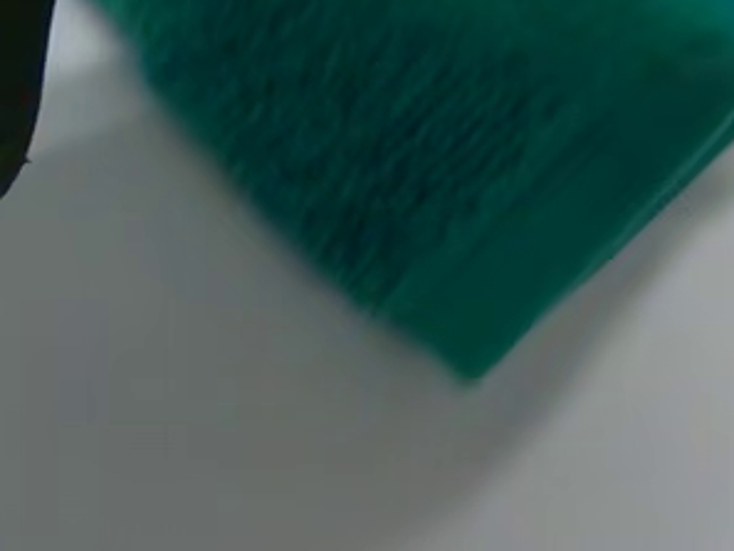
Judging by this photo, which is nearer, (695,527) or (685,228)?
(695,527)

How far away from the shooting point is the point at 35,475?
0.133m

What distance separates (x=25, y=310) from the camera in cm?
13.8

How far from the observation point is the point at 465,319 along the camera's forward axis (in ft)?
0.529

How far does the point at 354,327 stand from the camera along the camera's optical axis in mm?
154

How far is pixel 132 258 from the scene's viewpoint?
146 millimetres

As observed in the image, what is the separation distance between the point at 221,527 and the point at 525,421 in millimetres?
49

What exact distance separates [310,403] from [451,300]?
3.0 centimetres

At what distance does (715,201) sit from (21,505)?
13.8 centimetres

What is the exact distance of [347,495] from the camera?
144mm

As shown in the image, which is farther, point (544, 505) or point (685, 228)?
point (685, 228)

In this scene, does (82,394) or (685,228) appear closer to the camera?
(82,394)

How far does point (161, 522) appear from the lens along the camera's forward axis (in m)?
0.136

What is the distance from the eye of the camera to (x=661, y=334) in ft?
0.571

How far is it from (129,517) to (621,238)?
9.5cm

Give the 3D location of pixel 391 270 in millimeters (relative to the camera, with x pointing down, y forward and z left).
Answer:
(-1, 161, -4)

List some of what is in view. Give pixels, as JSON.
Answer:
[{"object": "green towel", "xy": [463, 107]}]

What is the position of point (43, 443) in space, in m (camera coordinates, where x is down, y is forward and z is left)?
(0.021, 0.135, 0.041)
